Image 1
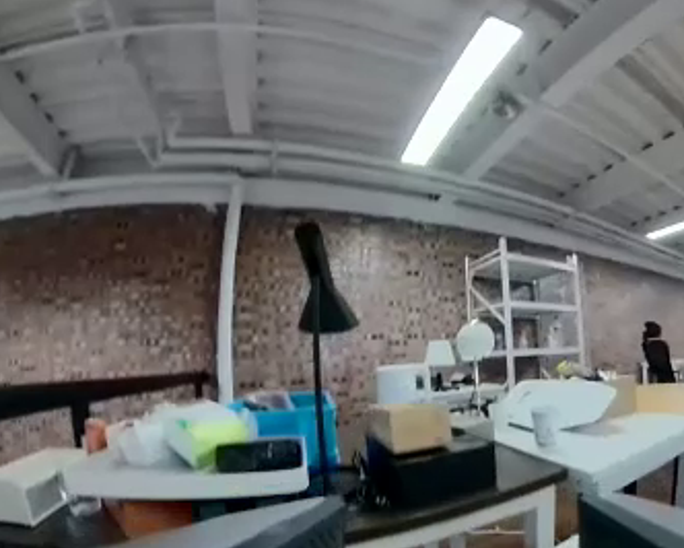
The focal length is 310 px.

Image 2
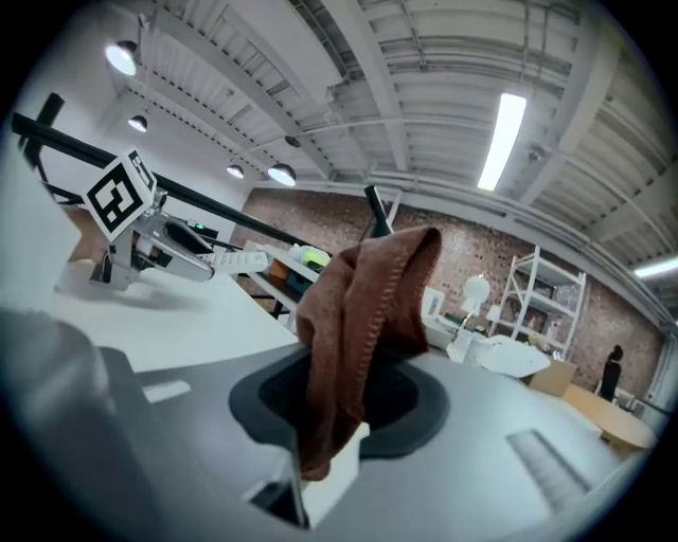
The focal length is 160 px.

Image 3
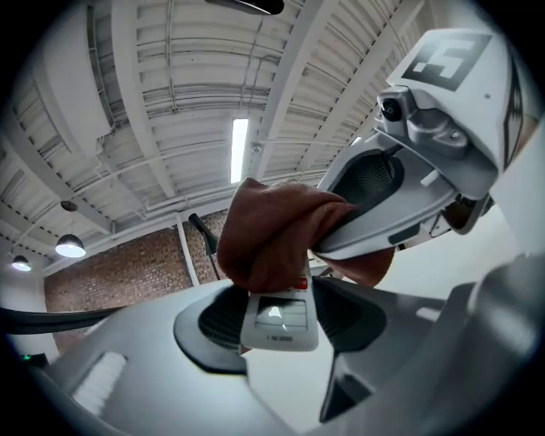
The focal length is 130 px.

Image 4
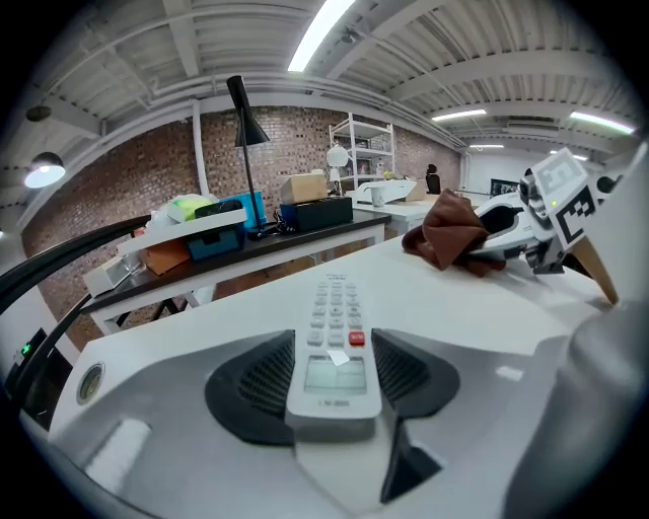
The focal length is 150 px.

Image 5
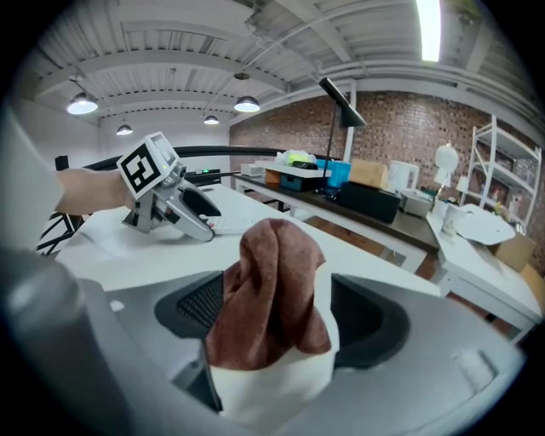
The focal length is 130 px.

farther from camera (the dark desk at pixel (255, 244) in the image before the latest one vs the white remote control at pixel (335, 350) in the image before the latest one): dark desk
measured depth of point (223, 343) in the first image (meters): 2.4
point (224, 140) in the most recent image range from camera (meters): 5.3
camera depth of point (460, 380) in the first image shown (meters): 2.3
